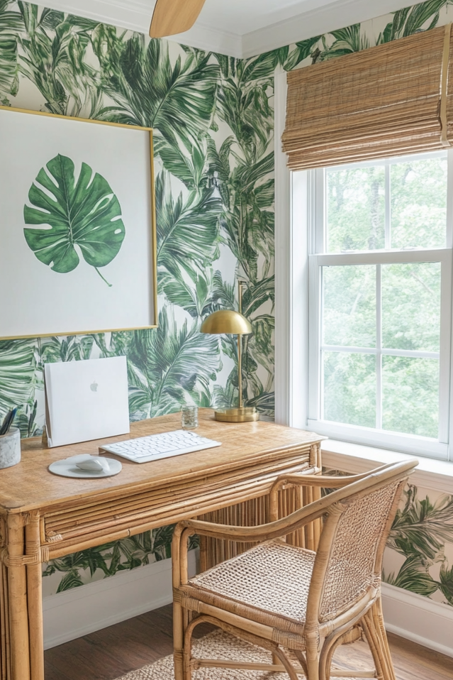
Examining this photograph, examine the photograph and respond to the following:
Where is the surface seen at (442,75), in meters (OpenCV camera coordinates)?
(0.76, -0.93, 2.36)

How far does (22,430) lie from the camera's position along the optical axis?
2.48 meters

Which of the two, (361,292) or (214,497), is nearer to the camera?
(214,497)

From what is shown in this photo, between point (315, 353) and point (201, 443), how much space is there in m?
0.90

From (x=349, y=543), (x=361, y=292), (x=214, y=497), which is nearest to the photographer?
(x=349, y=543)

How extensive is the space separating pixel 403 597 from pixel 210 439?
38.3 inches

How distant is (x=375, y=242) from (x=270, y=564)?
4.52 feet

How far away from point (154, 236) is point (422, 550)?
5.31ft

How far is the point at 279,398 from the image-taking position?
308 cm

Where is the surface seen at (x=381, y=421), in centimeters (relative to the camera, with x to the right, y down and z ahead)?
(64, 34, 280)

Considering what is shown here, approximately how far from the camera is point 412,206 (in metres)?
2.64

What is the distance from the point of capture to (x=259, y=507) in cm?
272

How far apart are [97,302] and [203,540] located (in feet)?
3.58

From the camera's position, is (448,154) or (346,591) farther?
(448,154)

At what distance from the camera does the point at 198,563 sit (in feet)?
10.1

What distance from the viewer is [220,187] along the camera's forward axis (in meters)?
3.11

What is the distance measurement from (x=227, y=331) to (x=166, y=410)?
512 mm

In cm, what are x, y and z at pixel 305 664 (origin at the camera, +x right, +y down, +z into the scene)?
(20, 83, 174)

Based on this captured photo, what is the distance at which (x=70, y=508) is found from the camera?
1.85m

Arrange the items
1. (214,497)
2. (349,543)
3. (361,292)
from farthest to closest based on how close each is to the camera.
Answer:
(361,292) → (214,497) → (349,543)

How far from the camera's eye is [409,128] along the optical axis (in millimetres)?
2448

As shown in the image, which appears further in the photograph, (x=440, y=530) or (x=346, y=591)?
(x=440, y=530)

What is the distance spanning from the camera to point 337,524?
1675mm
